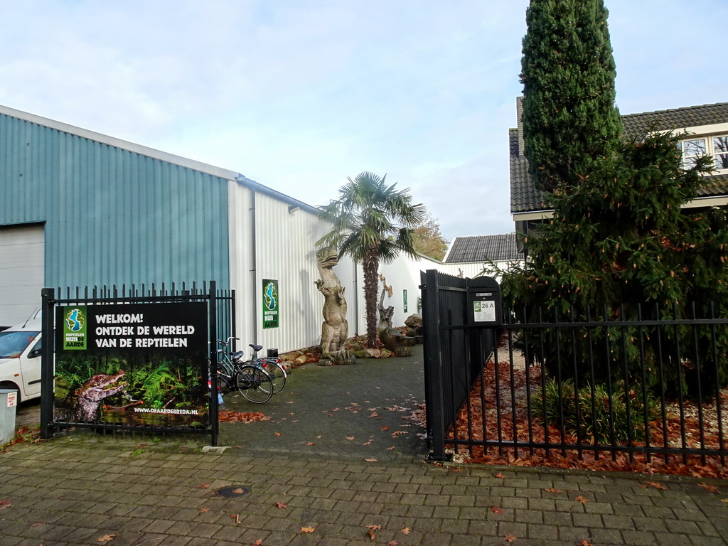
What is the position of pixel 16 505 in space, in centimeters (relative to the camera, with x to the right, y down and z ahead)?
(-297, 199, 439)

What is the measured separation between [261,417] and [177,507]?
3.30 m

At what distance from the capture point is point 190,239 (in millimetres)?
12219

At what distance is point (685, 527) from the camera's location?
11.6 feet

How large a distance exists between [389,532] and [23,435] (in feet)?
18.2

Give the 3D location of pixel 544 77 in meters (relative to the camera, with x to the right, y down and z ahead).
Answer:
(3.64, -3.94, 10.35)

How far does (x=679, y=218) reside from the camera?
21.6ft

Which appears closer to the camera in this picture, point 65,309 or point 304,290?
point 65,309

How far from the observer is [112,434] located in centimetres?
654

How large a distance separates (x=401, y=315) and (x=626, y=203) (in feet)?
73.0

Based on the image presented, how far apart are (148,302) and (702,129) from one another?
15.0m

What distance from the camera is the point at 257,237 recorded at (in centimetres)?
1277

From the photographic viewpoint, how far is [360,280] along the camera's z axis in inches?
816

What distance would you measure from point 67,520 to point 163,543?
40.9 inches

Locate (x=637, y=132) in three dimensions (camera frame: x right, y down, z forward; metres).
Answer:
(8.45, -4.34, 15.84)

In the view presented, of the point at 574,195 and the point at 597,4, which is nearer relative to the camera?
the point at 574,195

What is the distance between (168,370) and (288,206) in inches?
361

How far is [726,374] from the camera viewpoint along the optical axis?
6.27m

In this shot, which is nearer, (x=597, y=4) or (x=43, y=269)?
(x=597, y=4)

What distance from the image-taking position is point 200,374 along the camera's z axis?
6047 millimetres

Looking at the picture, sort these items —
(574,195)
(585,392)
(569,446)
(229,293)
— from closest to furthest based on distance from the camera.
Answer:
(569,446) < (585,392) < (574,195) < (229,293)

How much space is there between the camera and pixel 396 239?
16.3 m

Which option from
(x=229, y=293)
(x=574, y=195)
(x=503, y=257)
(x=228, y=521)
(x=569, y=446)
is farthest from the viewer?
(x=503, y=257)
